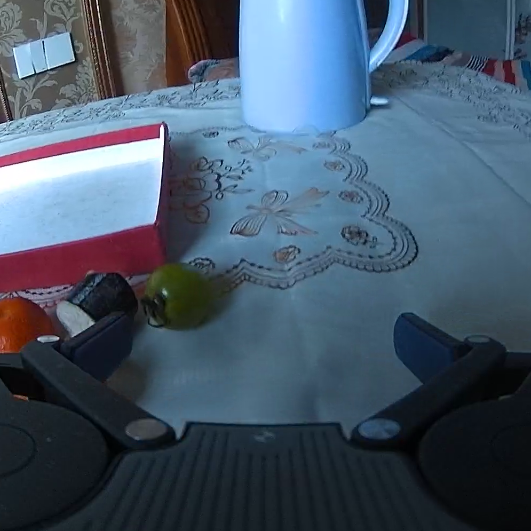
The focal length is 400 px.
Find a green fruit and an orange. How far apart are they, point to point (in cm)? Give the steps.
Green fruit: pixel (178, 295), depth ≈ 17.8 cm
Orange: pixel (12, 322), depth ≈ 15.8 cm
Gap across the image ≈ 8.1 cm
Depth gap = 17.8 − 15.8 = 2.0 cm
Total distance = √(gap across the image² + depth gap²) = √(8.1² + 2.0²) = 8.3 cm
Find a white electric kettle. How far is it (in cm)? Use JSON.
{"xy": [308, 60], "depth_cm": 38.8}
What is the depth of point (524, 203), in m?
0.264
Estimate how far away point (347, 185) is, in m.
0.304
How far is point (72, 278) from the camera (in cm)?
22.3
